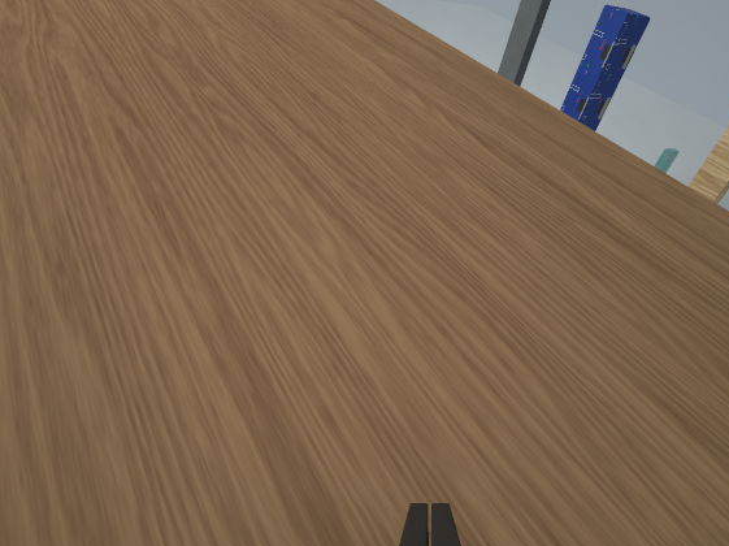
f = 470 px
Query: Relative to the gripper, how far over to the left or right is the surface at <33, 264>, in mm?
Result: Left: 173 mm.
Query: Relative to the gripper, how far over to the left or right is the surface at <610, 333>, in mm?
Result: Right: 101 mm.
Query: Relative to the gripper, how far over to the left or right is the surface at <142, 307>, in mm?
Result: Left: 123 mm.
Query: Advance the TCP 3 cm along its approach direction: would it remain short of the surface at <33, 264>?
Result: Yes.
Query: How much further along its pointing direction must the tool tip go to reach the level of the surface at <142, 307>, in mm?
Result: 52 mm.
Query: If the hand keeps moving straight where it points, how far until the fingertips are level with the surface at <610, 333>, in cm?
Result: 11.8 cm.
